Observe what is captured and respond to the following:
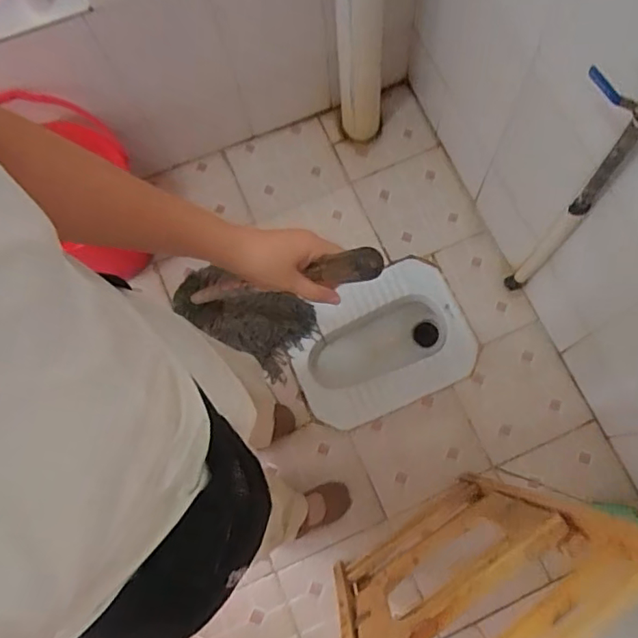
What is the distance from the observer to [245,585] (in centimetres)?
132.8

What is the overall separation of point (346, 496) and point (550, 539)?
674 millimetres

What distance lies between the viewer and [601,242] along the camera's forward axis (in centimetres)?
112.3

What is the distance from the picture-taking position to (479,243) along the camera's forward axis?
1.506 m

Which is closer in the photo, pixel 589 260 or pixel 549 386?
pixel 589 260

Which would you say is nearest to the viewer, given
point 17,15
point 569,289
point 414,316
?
point 17,15

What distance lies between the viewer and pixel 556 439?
53.00 inches

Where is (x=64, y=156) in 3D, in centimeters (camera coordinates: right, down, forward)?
(-19.6, -12.6, 45.6)

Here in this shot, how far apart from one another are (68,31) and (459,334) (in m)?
1.130

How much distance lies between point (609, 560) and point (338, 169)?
1.338 m

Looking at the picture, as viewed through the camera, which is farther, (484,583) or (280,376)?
(280,376)

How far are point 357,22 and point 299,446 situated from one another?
1085 millimetres

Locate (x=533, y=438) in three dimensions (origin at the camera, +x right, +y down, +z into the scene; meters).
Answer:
(0.564, 0.314, 1.351)

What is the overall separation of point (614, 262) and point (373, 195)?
0.718 meters

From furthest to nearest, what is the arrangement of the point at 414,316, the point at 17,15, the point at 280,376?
the point at 414,316
the point at 280,376
the point at 17,15

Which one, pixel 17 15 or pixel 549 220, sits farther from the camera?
pixel 549 220

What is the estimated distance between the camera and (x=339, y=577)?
115.6cm

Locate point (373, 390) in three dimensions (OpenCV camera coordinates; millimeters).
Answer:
(154, 195, 1450)

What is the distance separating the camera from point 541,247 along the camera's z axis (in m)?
1.359

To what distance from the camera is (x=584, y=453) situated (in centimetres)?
132.4

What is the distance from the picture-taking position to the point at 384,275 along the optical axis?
153.2 centimetres

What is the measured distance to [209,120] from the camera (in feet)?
5.268

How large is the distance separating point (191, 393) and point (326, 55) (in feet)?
4.127
